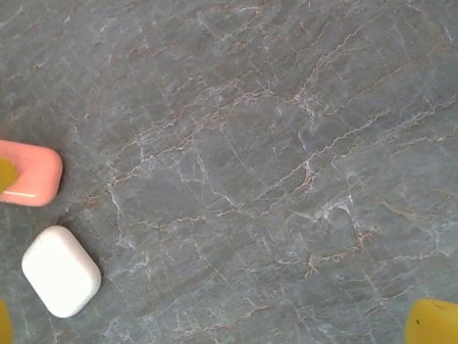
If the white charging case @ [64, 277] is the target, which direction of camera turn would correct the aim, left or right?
Left.
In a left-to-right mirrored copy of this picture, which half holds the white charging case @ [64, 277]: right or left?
Right.
